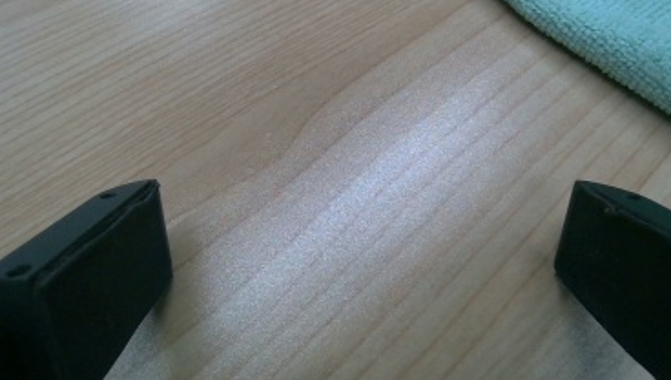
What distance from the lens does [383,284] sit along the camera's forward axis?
9.4 cm

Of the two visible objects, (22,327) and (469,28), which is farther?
(469,28)

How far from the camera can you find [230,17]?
0.129 metres

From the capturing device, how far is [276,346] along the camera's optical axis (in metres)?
0.088

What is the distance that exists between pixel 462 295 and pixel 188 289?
0.213 ft

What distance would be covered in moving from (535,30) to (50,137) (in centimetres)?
15.0

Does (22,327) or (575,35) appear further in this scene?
(575,35)

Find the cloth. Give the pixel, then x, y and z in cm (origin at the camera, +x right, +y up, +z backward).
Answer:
(631, 37), at (8.4, 4.3, -11.2)

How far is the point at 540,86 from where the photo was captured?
11.8cm

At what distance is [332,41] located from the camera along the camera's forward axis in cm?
12.5

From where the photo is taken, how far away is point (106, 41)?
0.125 m

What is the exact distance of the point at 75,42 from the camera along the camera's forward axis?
0.125 m

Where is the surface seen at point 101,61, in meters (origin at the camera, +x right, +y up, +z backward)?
(-0.071, 0.039, -0.121)

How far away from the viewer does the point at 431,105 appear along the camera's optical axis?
0.115 m

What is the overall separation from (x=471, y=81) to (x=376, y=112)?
31mm

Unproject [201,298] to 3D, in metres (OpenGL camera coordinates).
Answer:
(-0.032, -0.026, -0.092)

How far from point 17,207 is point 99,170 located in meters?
0.022

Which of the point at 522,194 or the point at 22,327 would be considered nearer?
the point at 22,327
